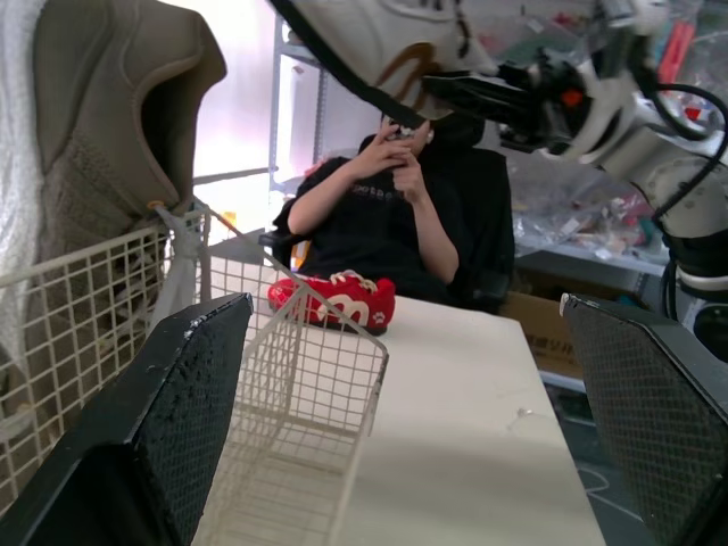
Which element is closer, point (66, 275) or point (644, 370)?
point (644, 370)

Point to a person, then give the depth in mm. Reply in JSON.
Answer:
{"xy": [375, 216], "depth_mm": 1188}

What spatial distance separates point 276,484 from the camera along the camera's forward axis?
312 mm

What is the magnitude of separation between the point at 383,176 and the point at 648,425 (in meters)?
1.143

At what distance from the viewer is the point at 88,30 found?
0.189 m

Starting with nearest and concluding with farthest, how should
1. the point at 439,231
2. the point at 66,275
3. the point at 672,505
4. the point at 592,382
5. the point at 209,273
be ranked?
1. the point at 672,505
2. the point at 592,382
3. the point at 66,275
4. the point at 209,273
5. the point at 439,231

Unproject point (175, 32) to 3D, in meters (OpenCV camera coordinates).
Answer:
(-0.086, -0.107, 0.199)

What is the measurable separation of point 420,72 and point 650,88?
0.157 meters

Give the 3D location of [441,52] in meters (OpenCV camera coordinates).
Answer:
(0.043, -0.123, 0.254)

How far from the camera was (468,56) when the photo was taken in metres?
0.263

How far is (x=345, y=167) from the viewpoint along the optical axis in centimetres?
110.6

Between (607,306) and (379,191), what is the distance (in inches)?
44.26

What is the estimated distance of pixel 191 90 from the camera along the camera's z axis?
226mm

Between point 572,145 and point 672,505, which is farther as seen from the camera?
point 572,145

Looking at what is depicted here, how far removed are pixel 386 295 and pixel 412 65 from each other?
33.4cm

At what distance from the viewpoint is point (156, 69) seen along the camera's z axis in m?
0.198

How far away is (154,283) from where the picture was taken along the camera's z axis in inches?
9.59

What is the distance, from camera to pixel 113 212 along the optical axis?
0.701 feet
